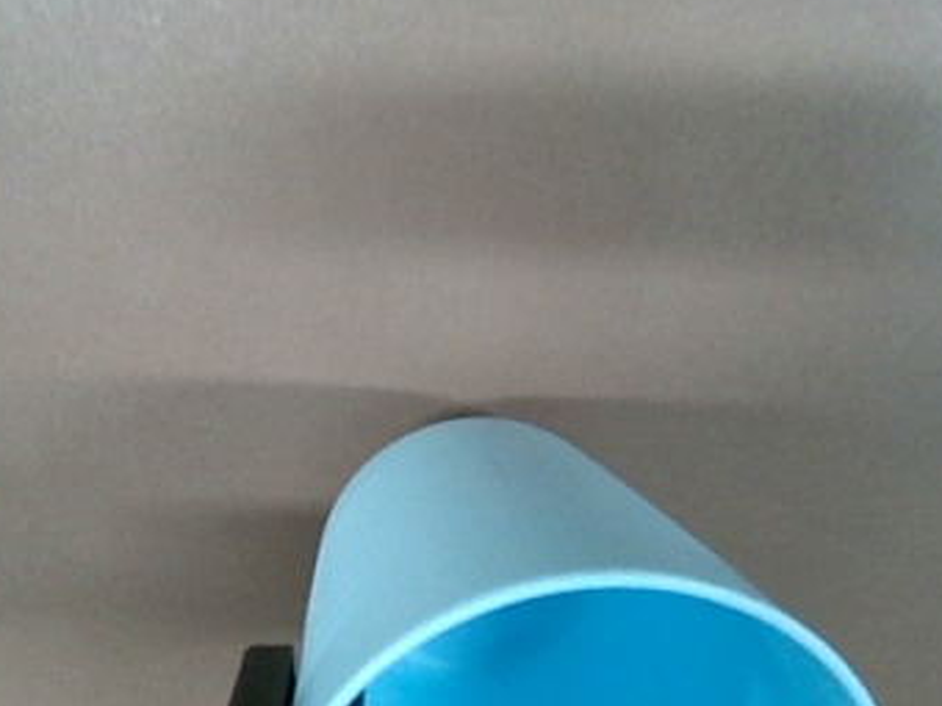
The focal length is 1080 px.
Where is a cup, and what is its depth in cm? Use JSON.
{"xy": [536, 635], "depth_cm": 21.4}
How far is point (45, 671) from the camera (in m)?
0.232
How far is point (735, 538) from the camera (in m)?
0.219
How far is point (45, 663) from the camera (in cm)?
23.1
